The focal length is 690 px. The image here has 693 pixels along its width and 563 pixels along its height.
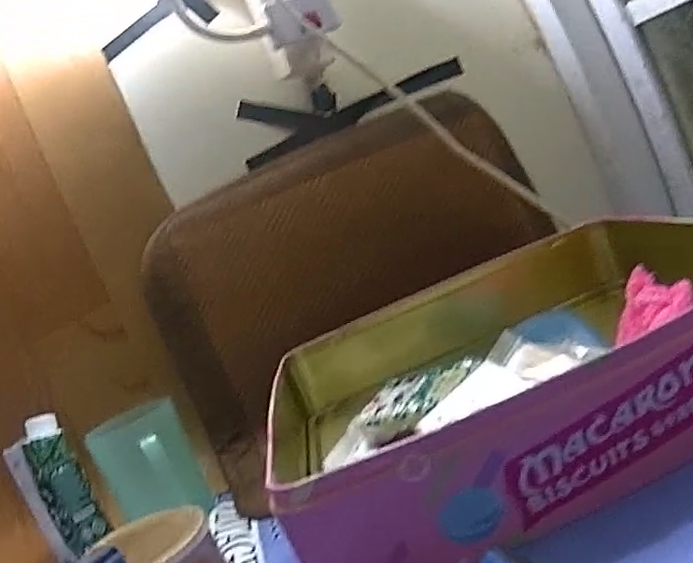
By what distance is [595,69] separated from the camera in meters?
0.641

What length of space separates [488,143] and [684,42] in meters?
0.212

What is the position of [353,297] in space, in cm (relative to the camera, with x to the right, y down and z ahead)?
(0.6, 1.4, 60.4)

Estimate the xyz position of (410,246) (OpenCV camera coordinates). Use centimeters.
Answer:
(5.7, -3.2, 61.6)

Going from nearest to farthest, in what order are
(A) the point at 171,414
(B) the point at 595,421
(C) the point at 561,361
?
(B) the point at 595,421 → (C) the point at 561,361 → (A) the point at 171,414

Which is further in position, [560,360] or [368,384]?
[368,384]

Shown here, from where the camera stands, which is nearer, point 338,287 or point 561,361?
point 561,361

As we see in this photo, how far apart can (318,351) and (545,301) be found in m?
0.199

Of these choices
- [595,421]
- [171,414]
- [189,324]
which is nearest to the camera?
[595,421]

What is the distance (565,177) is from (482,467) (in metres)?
0.483

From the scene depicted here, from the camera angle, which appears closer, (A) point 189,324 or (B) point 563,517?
(B) point 563,517

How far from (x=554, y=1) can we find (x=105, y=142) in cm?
45.0

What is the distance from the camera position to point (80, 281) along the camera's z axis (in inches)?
23.36

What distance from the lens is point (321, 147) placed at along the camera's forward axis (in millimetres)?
616

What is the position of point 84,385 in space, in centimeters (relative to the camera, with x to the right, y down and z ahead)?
(-24.0, 9.1, 59.7)

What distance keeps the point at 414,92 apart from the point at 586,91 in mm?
175

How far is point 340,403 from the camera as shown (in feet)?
1.875

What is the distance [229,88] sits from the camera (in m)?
0.616

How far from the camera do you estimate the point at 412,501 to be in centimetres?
27.2

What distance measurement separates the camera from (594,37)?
25.07 inches

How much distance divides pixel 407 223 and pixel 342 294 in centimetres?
8.7

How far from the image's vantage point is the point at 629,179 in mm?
662

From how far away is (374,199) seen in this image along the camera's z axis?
2.006 ft
